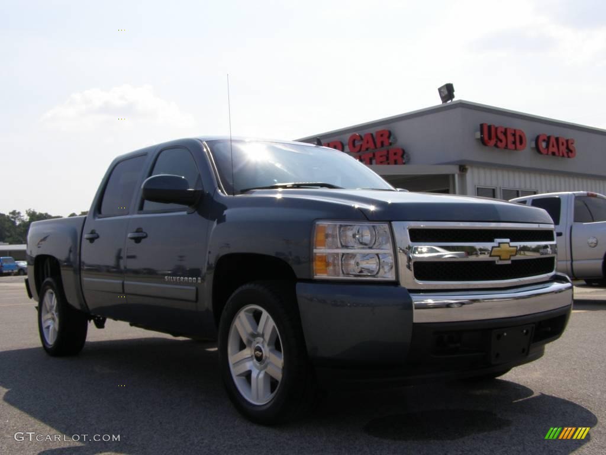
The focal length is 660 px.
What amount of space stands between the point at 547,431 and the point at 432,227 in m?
1.27

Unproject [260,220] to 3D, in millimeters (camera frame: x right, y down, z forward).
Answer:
(-247, -43, 3857)

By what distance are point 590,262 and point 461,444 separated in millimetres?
8129

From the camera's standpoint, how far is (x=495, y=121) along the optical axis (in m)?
21.9

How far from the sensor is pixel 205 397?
460 cm

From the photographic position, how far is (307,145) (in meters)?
5.62

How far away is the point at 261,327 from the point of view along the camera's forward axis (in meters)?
3.81

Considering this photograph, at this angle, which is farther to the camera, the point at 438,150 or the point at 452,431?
the point at 438,150

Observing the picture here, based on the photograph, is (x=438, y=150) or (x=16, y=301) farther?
(x=438, y=150)

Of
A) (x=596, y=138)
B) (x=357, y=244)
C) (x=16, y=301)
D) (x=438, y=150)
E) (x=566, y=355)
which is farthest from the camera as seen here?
(x=596, y=138)

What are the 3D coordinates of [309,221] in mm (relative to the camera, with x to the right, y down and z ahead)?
(33, -33, 3549)

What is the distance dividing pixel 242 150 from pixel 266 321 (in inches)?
61.5

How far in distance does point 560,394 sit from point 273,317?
2115 millimetres

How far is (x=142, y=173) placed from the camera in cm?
548

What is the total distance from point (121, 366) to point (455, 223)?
3.68m

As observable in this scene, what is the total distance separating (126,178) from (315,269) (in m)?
2.98

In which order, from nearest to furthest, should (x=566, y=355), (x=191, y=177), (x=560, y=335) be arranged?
1. (x=560, y=335)
2. (x=191, y=177)
3. (x=566, y=355)

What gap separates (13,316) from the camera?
10.9 m

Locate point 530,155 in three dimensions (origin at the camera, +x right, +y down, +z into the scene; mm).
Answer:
(8001, -2528, 23250)

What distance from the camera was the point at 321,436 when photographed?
3541 mm

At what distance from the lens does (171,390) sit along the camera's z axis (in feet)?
16.0

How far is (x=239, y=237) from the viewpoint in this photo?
3977 millimetres

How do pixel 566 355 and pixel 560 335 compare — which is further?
pixel 566 355
